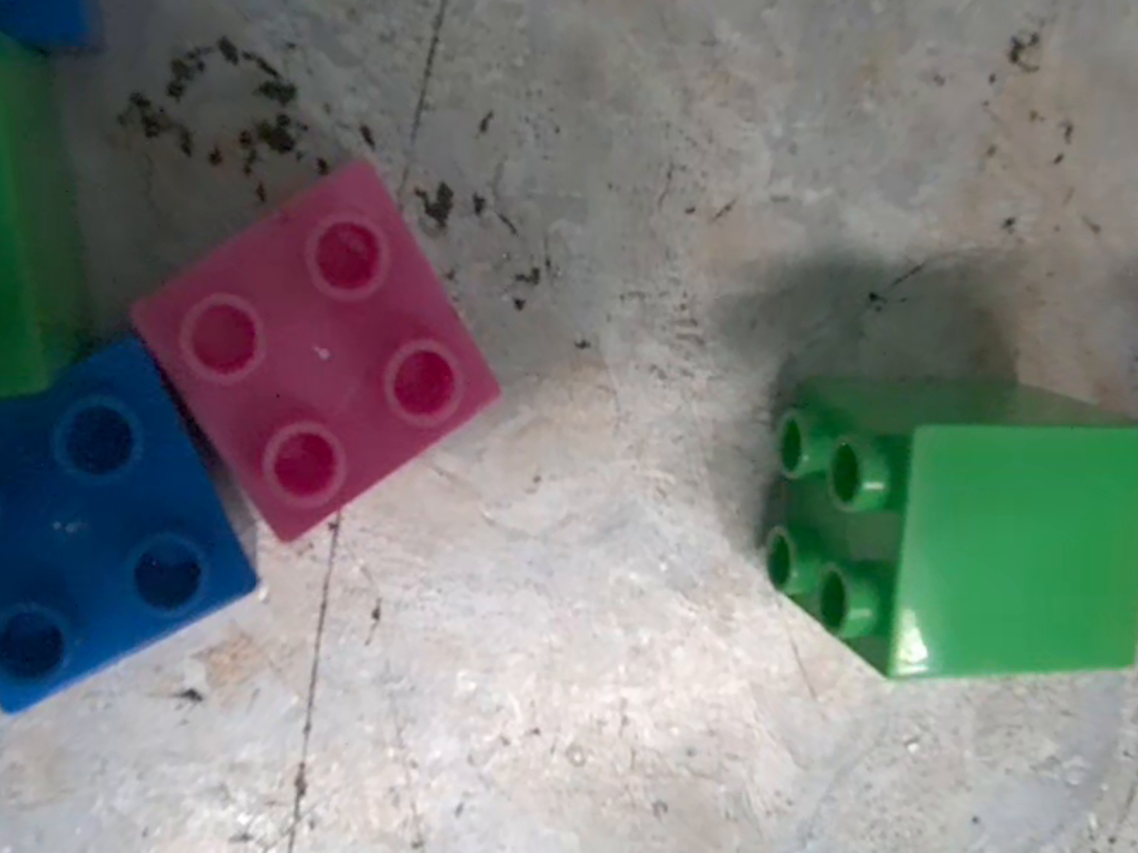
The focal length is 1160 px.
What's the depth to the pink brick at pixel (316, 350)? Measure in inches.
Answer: The pink brick at pixel (316, 350) sits about 5.4in away.
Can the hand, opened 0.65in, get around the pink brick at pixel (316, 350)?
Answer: No
